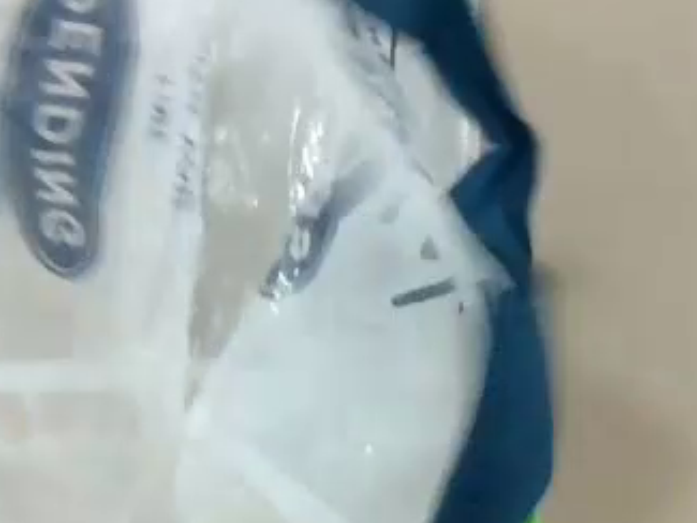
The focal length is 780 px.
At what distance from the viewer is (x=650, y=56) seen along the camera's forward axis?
350mm

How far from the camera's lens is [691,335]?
1.095 feet

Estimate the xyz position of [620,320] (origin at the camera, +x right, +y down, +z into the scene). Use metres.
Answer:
(0.126, 0.026, 0.342)

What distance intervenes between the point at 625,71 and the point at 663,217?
7.4cm

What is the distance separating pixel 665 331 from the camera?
1.105ft

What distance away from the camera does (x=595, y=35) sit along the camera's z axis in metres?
0.357

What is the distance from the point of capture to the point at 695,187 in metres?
0.340

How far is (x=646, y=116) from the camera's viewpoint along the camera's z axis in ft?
1.142

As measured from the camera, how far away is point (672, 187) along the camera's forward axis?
0.342 m

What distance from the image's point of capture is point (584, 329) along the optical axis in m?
0.344

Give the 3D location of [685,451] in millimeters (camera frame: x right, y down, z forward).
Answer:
(157, 86, 329)

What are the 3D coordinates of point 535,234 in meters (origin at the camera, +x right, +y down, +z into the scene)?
(0.086, -0.013, 0.354)

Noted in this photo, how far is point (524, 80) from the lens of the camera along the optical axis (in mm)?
362
